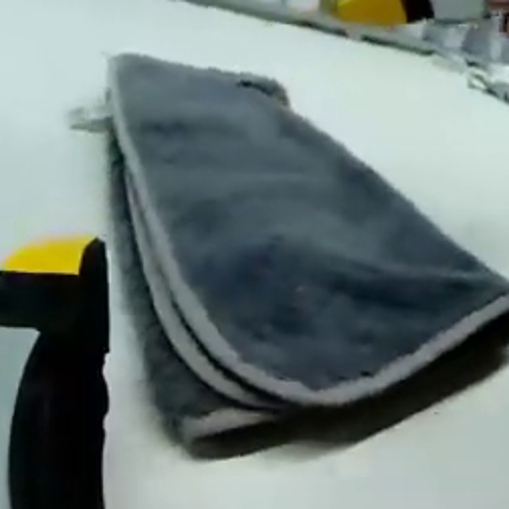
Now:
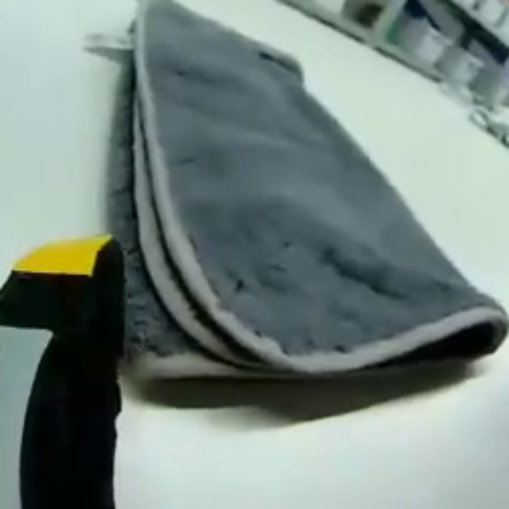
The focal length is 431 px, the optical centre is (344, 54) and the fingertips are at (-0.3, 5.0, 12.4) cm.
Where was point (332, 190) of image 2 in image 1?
[332, 213]
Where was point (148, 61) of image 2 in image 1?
[128, 125]
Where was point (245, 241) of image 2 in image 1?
[252, 288]
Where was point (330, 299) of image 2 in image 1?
[346, 327]
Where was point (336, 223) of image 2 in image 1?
[340, 246]
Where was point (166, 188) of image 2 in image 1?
[170, 254]
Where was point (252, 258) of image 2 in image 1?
[262, 304]
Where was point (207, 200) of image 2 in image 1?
[209, 256]
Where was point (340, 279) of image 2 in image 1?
[353, 304]
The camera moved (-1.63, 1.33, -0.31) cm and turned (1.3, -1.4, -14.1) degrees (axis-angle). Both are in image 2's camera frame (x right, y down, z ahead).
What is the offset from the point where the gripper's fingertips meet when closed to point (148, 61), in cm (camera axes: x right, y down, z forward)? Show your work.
Match in image 1: (128, 125)
Lens distortion: too large to triangulate
Estimated depth ≈ 24.3 cm
Right of the camera ≈ -11.9 cm
Down from the camera ≈ 0.4 cm
From the fingertips = (right, down, depth) − fingertips = (-11.9, 0.4, 24.3) − (-0.3, 5.0, 12.4) = (-11.6, -4.6, 11.9) cm
If I closed now, would that point be between the fingertips? no
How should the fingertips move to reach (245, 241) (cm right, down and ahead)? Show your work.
Match in image 1: (252, 288)
Lens distortion: too large to triangulate
Estimated depth ≈ 14.9 cm
Right of the camera ≈ -3.7 cm
Down from the camera ≈ 7.1 cm
From the fingertips = (right, down, depth) − fingertips = (-3.7, 7.1, 14.9) − (-0.3, 5.0, 12.4) = (-3.4, 2.1, 2.5) cm
If I closed now, would that point be between the fingertips? no
